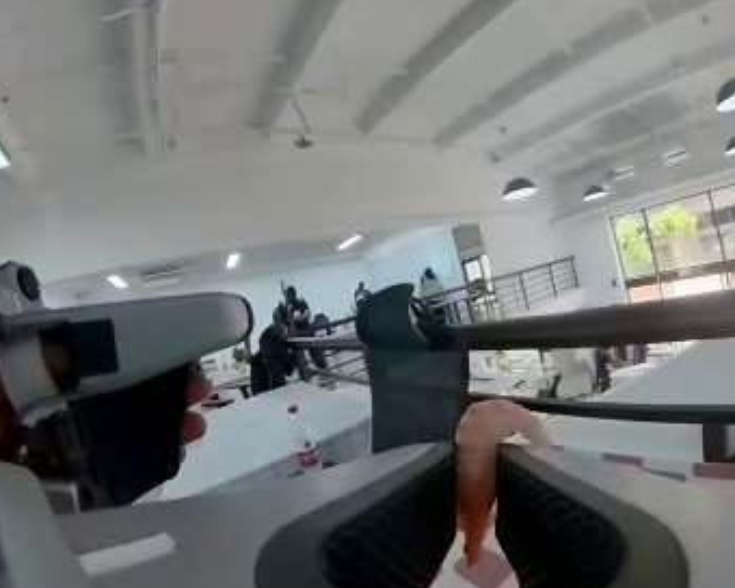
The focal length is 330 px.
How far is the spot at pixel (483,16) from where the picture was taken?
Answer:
2415 mm.
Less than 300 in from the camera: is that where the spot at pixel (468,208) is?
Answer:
Yes.
